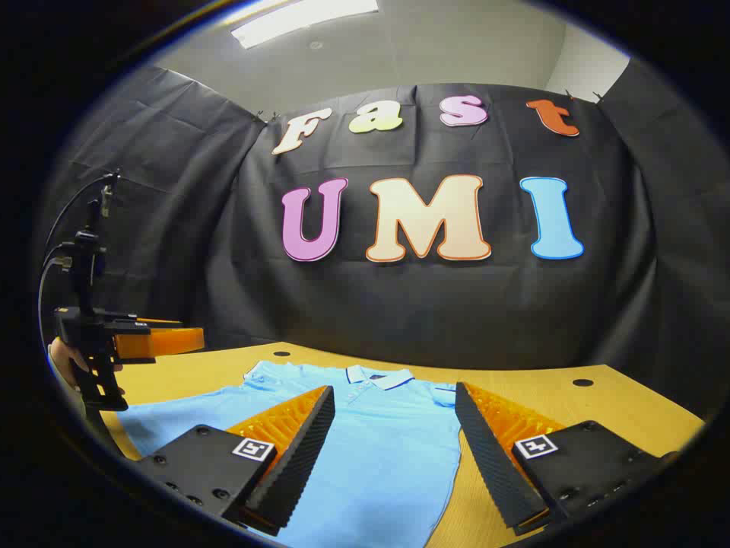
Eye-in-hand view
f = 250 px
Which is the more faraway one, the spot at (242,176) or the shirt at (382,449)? the spot at (242,176)
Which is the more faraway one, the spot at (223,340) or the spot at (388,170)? the spot at (223,340)
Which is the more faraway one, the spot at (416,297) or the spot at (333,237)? the spot at (333,237)
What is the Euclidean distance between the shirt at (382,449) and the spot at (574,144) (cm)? about 107.6 centimeters
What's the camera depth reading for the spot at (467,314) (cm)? about 58.5 centimeters
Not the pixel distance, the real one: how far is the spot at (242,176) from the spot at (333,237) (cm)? about 63.0 centimeters
